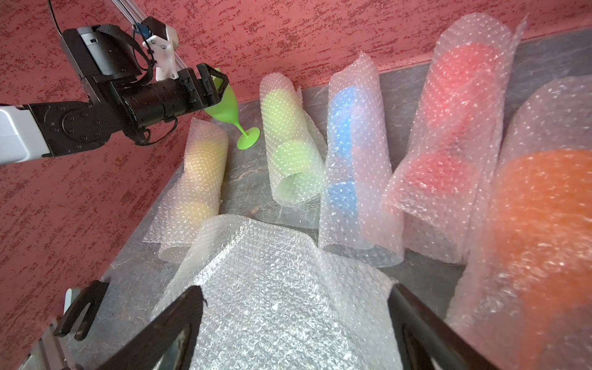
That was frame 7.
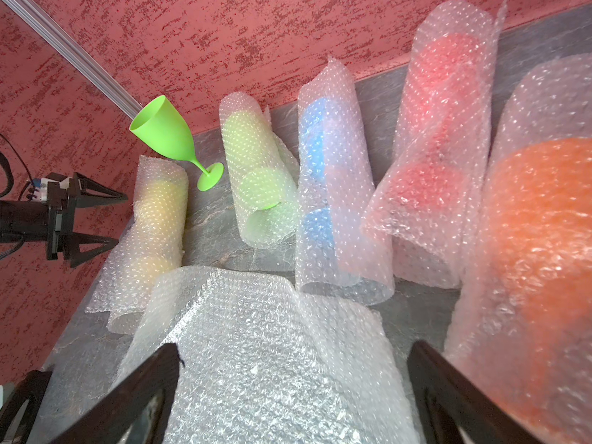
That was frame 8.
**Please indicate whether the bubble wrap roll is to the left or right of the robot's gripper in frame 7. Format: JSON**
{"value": "right"}

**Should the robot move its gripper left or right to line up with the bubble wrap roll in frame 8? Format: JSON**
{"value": "left"}

